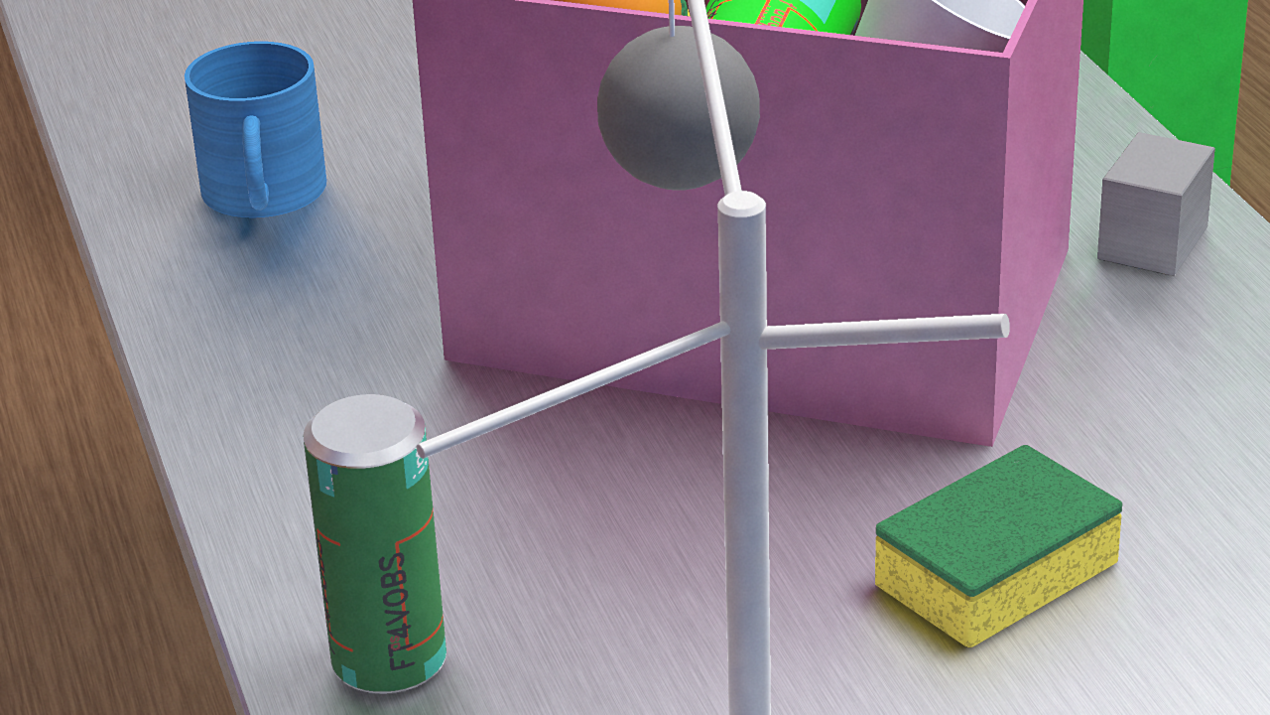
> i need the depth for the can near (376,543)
It's roughly 1.18 m from the lens.
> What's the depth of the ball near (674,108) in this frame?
Roughly 1.08 m.
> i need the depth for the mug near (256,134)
Roughly 1.54 m.
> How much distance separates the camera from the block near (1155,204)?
1.49 m.
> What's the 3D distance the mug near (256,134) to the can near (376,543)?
That's roughly 0.43 m.
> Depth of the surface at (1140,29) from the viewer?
Approximately 2.66 m.
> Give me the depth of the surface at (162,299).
1.52 m.
